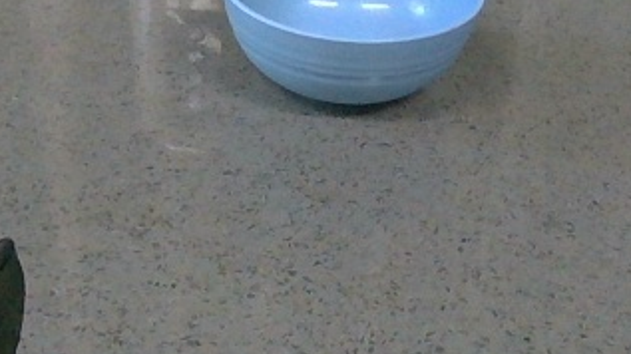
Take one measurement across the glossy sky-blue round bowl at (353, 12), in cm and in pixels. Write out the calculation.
Actual size ≈ 11.6 cm
Edges: (224, 3), (473, 31)
Size in pixels = √((473 − 224)² + (31 − 3)²) = 251 px
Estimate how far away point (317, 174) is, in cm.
35.4
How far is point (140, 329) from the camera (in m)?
0.276
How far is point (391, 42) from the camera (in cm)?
34.6
